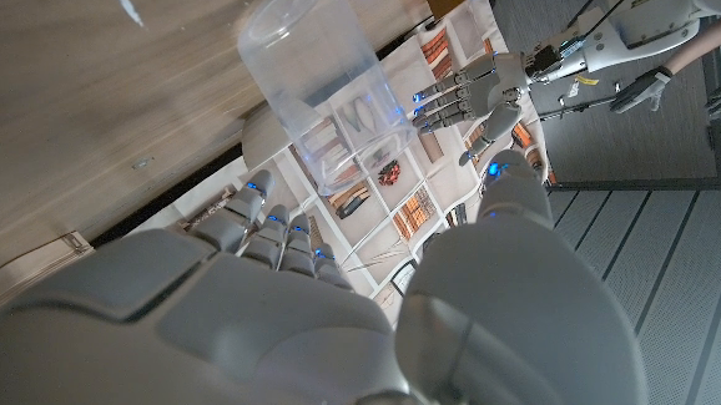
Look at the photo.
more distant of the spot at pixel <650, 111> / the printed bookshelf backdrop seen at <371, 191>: The spot at pixel <650, 111>
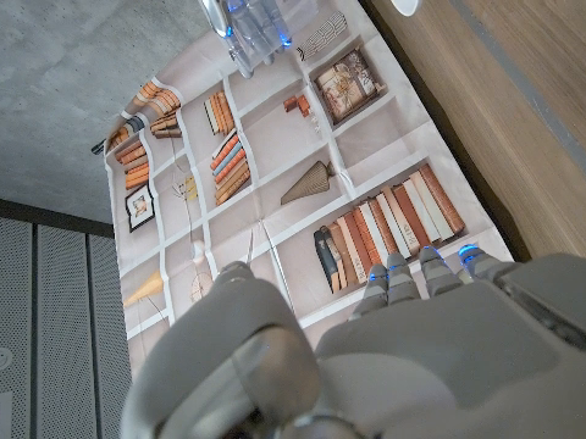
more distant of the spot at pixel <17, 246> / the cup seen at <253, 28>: The spot at pixel <17, 246>
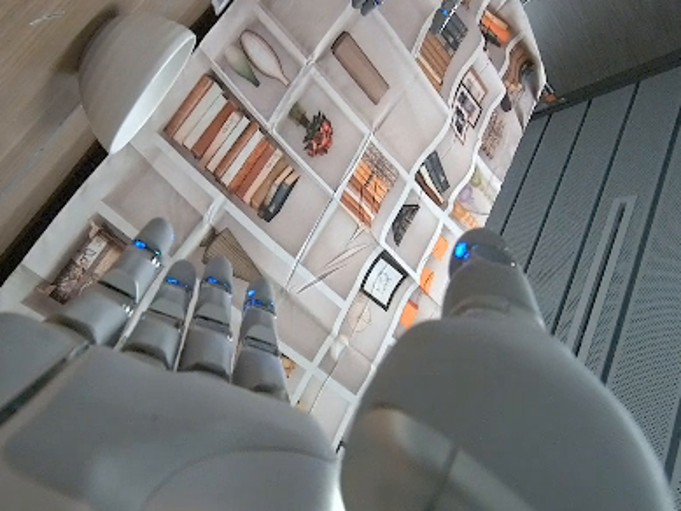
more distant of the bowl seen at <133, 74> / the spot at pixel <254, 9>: The spot at pixel <254, 9>
